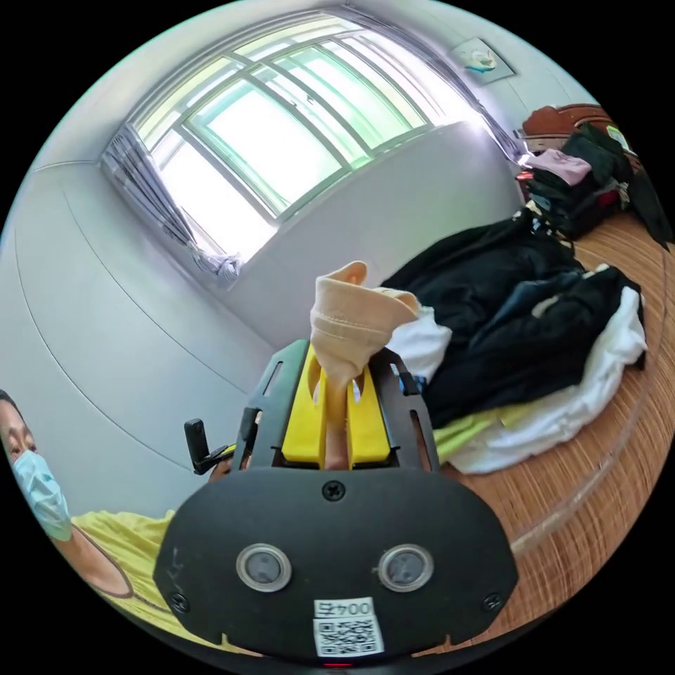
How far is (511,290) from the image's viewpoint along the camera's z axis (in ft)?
1.196

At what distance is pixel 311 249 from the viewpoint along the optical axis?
4.411 ft

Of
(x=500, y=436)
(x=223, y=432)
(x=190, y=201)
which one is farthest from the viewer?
(x=190, y=201)

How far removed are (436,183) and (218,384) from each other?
2.032m

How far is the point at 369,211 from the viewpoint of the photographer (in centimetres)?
122.9

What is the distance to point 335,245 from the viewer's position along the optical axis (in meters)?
1.344

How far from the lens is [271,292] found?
4.855 feet

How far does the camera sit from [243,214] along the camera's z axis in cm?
122.2

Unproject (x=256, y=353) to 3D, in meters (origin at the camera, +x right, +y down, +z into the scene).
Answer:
(-0.653, 0.089, 1.480)

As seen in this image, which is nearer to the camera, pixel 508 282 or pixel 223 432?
pixel 508 282

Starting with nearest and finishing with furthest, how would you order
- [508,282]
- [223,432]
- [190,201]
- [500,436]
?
1. [500,436]
2. [508,282]
3. [223,432]
4. [190,201]

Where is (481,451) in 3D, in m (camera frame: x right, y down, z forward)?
(0.308, 0.236, 0.321)

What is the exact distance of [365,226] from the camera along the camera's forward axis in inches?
50.59

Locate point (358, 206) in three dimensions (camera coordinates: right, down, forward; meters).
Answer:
(0.135, -0.965, 1.208)

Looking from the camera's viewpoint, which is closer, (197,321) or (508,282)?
(508,282)

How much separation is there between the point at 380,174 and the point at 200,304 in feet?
5.223

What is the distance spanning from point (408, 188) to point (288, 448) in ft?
5.481

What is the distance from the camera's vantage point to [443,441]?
35.5cm

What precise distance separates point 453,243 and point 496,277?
0.203 m

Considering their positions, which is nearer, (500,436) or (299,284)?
(500,436)

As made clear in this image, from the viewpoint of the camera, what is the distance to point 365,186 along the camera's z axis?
1131 millimetres

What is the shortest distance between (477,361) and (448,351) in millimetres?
81

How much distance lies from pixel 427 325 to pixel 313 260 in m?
1.145
